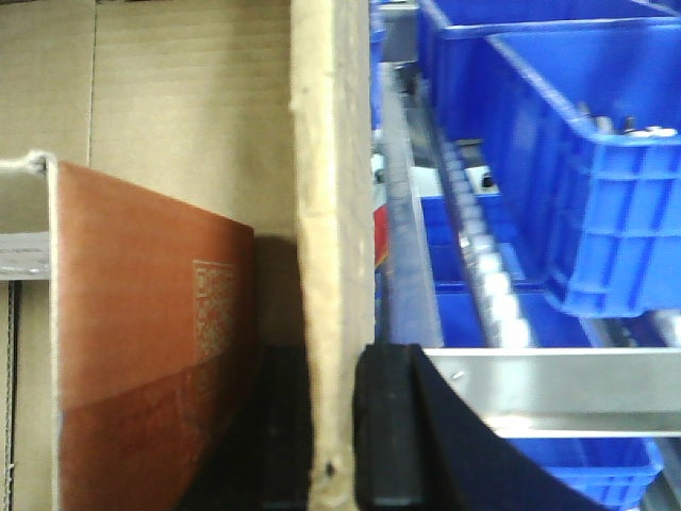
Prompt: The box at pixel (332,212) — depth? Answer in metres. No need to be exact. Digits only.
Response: 0.09

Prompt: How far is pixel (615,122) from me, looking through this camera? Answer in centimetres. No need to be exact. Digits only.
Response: 80

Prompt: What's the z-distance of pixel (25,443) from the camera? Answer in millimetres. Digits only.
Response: 270

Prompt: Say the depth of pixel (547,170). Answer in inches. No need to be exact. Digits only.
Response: 20

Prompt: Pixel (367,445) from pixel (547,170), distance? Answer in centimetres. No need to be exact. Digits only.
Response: 47

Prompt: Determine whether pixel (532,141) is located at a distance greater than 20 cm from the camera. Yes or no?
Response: Yes

